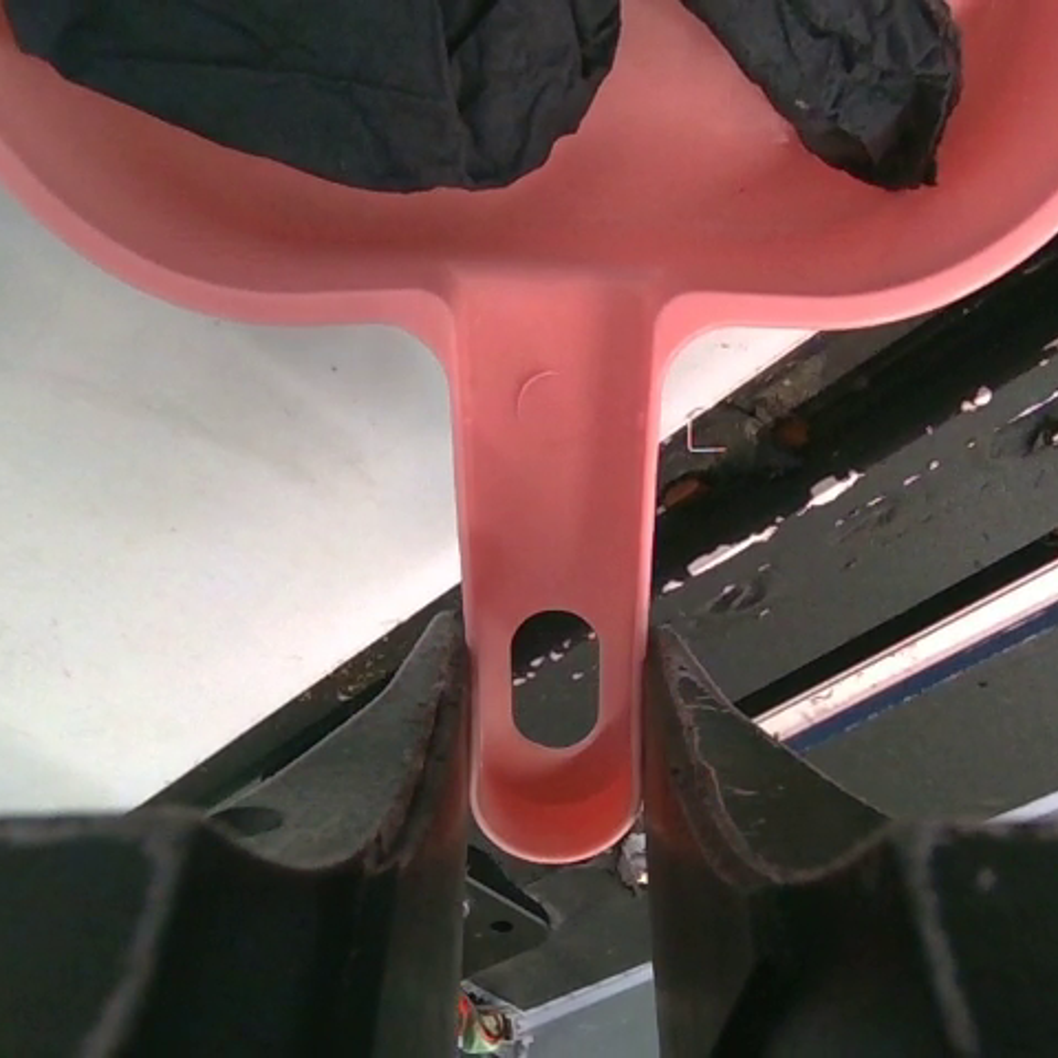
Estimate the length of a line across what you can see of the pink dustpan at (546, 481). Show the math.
Actual span ≈ 9.6 cm
Opposite edges: (546, 166), (546, 860)
Apparent span = 860 - 166 = 694 px
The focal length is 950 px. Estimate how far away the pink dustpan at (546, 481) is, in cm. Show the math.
Distance = focal length · actual span / apparent span = 950 · 9.6 / 694 = 13.1 cm
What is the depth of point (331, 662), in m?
0.210
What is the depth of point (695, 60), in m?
0.124
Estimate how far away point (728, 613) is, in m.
0.201
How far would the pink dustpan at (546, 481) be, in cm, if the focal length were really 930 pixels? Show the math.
Distance = focal length · actual span / apparent span = 930 · 9.6 / 694 = 12.9 cm
